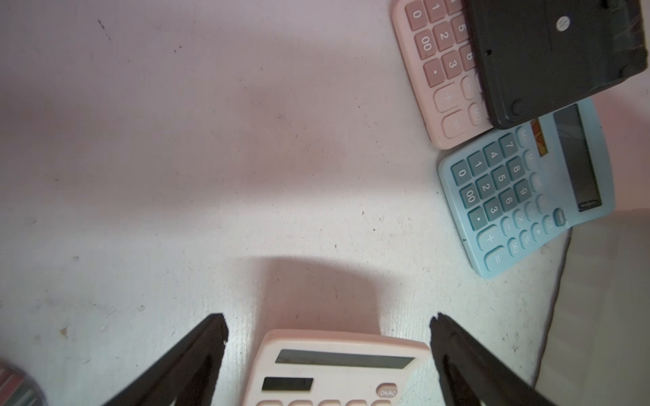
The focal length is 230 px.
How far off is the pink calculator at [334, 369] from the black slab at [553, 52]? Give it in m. That's roughly 0.277 m.
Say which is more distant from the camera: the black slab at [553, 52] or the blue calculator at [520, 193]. It would be the blue calculator.
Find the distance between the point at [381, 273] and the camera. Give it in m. About 0.196 m from the camera.
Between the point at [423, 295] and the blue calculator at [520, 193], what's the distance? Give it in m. Close to 0.125 m.
